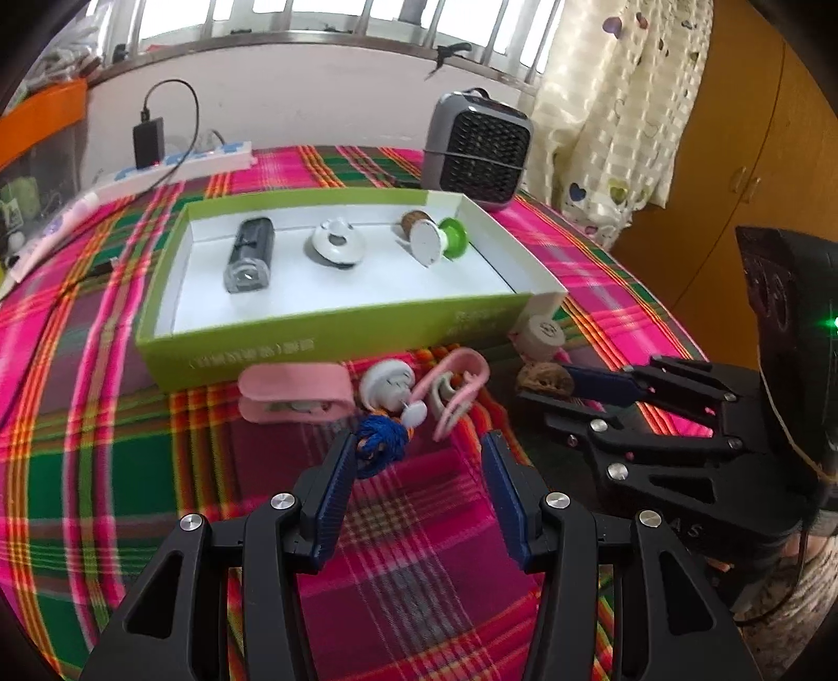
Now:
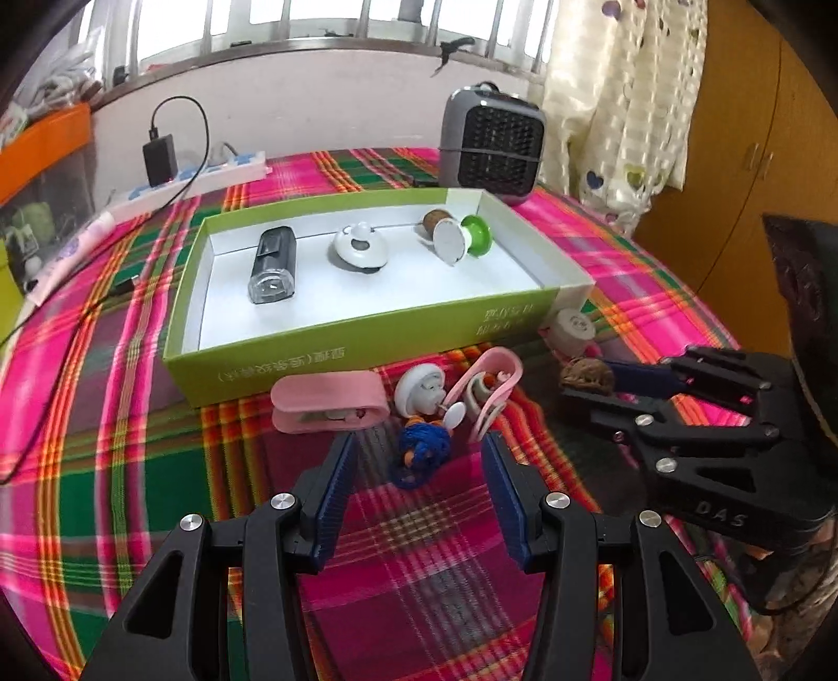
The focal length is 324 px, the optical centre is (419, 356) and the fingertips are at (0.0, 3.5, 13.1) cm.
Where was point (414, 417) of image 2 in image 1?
[376, 412]
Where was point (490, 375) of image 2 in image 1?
[457, 375]
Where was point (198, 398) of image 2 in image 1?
[168, 383]
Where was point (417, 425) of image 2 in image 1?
[374, 418]
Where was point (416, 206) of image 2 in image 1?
[395, 205]
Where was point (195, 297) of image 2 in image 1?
[171, 282]
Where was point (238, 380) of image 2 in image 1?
[208, 367]
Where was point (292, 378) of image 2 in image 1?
[261, 367]
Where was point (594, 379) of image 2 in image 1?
[550, 382]
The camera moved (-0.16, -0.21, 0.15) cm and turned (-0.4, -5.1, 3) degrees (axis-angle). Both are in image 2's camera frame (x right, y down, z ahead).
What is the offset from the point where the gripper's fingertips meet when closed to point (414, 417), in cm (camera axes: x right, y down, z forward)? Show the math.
Same point in image 1: (376, 412)
Lens distortion: small
With the camera's turn undone = (376, 412) rotated by (0.4, 5.1, -3) degrees = (408, 411)
Disparity in x = 408 − 414 = -6 px, too small to triangulate
Depth ≈ 13.2 cm
Right of the camera = (x − centre x) × depth / focal length = (414 − 419) × 13.2 / 324 = -0.2 cm
Down from the camera = (y − centre y) × depth / focal length = (417 − 356) × 13.2 / 324 = 2.5 cm
From the fingertips = (right, down, depth) − fingertips = (-0.2, 2.5, 13.2) − (0.0, 3.5, 13.1) = (-0.2, -1.0, 0.1) cm
If I closed now, would that point be between the fingertips? yes
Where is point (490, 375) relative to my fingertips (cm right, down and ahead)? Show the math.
Same point in image 1: (457, 375)
Lens distortion: small
With the camera's turn undone = (457, 375) rotated by (0.4, 5.1, -3) degrees = (487, 370)
Disparity in y = 370 − 375 = -5 px, too small to triangulate
Depth ≈ 15.3 cm
Right of the camera = (x − centre x) × depth / focal length = (490 − 419) × 15.3 / 324 = 3.4 cm
Down from the camera = (y − centre y) × depth / focal length = (375 − 356) × 15.3 / 324 = 0.9 cm
From the fingertips = (right, down, depth) − fingertips = (3.4, 0.9, 15.3) − (0.0, 3.5, 13.1) = (3.4, -2.6, 2.2) cm
If I closed now, would that point be between the fingertips? no
